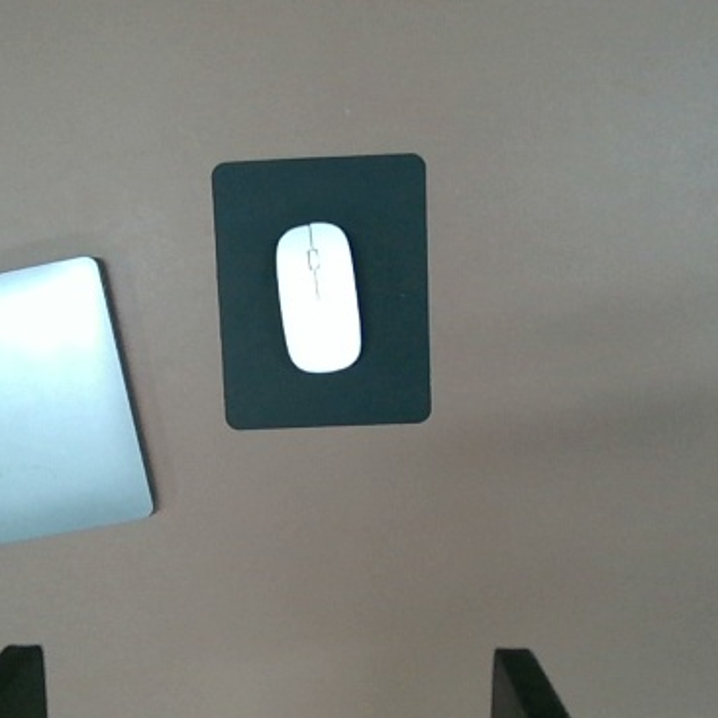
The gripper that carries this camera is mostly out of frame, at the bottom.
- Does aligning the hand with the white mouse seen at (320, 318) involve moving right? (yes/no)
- Yes.
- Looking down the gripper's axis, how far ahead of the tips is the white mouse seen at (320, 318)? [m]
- 0.418 m.
